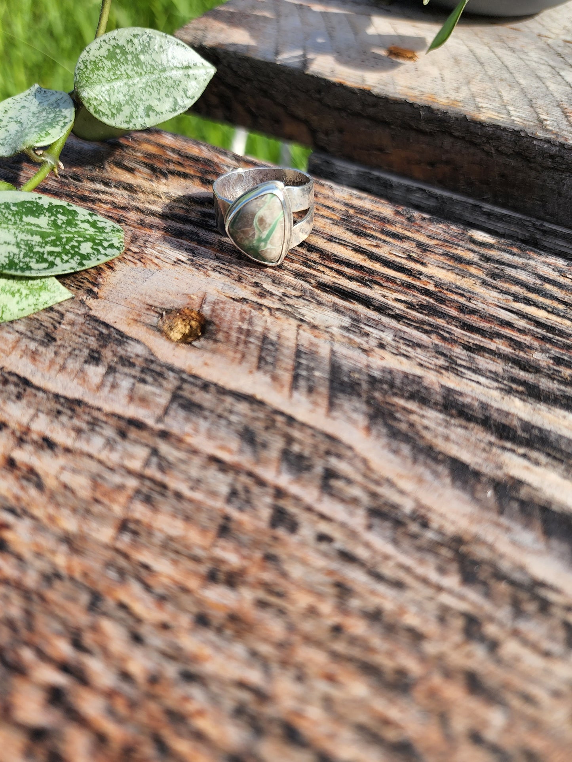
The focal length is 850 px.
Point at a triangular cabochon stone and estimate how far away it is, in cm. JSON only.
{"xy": [260, 228], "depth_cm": 17.0}
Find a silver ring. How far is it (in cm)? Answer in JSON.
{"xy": [264, 210], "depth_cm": 18.3}
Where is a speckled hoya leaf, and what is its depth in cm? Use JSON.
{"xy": [139, 78], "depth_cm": 18.0}
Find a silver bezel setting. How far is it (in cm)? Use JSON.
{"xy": [286, 208], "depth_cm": 18.3}
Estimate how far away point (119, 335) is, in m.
0.151
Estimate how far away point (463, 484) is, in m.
0.135
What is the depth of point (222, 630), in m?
0.117
